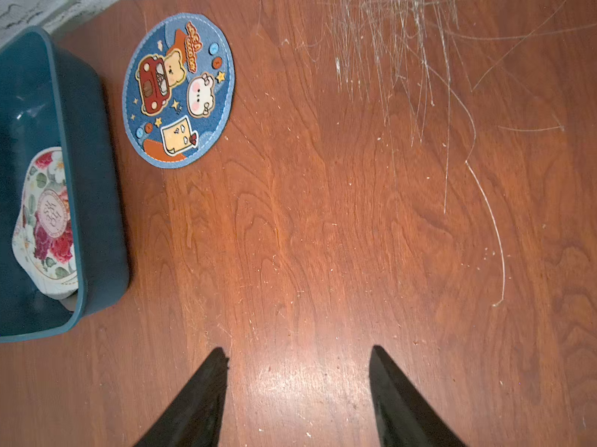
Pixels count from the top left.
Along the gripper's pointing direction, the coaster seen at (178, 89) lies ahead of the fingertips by 28.4 cm.
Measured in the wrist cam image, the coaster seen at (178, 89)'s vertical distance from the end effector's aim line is 8.4 cm up.
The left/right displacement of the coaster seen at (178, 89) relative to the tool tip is 15.5 cm to the left.
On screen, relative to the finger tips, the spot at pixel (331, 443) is lower.
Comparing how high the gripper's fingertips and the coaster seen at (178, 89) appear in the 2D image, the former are lower.
